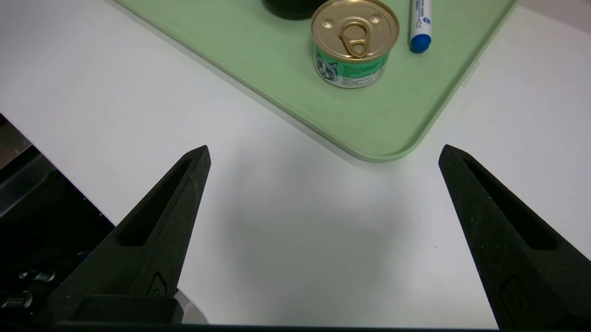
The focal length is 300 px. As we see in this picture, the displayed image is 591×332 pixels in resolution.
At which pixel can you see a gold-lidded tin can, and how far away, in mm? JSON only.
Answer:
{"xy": [355, 42], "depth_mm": 219}

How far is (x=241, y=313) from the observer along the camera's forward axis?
189mm

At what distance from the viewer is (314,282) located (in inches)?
7.63

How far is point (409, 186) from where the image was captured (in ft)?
0.705

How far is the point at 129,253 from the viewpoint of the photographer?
7.0 centimetres

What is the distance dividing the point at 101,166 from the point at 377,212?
21.3cm

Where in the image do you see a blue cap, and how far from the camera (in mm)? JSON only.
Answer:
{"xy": [420, 43], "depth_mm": 247}

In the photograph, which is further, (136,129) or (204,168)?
(136,129)

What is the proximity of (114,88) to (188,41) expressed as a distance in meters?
0.076

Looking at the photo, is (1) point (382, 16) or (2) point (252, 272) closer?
(2) point (252, 272)

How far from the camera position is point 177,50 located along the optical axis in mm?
273

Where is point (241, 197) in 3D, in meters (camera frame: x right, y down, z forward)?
(-0.041, 0.022, 0.218)

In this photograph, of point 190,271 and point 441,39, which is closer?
point 190,271

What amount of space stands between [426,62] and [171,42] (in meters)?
0.230

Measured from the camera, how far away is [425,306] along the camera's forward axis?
0.185 metres

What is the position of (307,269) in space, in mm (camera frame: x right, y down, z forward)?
(6, 67, 197)

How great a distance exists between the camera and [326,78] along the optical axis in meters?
0.244

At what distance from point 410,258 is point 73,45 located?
347 millimetres

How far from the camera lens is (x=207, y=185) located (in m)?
0.222
